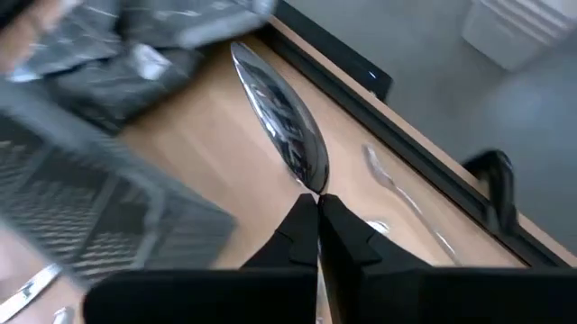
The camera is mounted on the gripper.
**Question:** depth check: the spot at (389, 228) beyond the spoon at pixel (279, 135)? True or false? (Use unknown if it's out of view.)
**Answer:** True.

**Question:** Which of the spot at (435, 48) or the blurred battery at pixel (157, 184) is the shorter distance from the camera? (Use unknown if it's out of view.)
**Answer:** unknown

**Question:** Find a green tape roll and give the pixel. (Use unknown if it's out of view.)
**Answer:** unknown

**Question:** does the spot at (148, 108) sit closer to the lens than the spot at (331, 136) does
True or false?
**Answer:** False.

